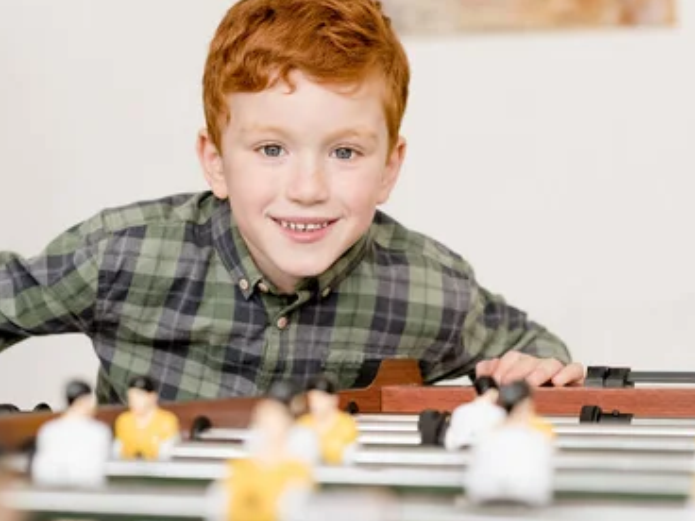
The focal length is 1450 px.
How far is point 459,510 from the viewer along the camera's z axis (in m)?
0.60

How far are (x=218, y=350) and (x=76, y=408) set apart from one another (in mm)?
742

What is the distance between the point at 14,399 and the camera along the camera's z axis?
3.01m

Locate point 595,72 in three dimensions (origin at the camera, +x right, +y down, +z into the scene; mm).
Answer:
(464, -351, 2680)

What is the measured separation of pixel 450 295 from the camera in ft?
5.48

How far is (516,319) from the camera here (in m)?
1.76

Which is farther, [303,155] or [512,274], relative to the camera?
[512,274]

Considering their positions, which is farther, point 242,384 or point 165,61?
point 165,61

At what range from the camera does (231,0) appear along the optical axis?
288 centimetres

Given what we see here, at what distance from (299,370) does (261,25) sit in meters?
0.37

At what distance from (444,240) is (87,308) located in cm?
127

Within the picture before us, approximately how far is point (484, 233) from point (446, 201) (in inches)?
3.7

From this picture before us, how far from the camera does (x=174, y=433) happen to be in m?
0.87

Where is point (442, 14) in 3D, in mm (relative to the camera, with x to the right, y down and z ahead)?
(181, -468, 2734)

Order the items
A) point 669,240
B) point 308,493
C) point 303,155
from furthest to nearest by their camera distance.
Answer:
point 669,240 → point 303,155 → point 308,493

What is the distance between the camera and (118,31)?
2.93 m

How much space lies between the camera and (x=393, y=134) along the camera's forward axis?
1514 mm

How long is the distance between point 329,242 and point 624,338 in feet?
4.43

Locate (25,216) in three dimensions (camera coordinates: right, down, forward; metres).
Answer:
(-0.65, -0.09, 2.97)

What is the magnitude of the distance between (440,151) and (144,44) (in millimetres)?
648

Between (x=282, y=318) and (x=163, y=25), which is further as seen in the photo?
(x=163, y=25)

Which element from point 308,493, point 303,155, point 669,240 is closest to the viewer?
point 308,493

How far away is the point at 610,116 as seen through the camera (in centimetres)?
268
